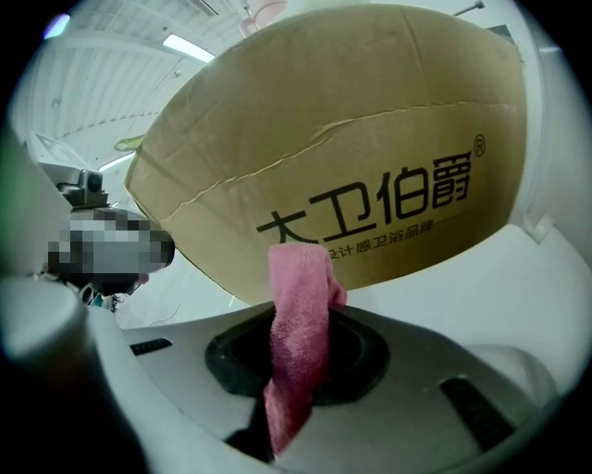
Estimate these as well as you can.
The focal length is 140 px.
Camera-wise, the pink cloth at column 301, row 277 or the point at column 311, row 150, which is closer?
The pink cloth at column 301, row 277.
what depth is the point at column 384, row 241 at
[cm]
About 20.3 centimetres.
I need to know which of the point at column 267, row 153 and the point at column 229, row 191 is farther from the camera.
The point at column 229, row 191.
Along the viewing direction, how far away is the point at column 321, row 232? [cm]
About 20.3 centimetres.
Quick one: how much further out is the point at column 245, row 292 than the point at column 209, row 181? [cm]
About 17.7 centimetres.
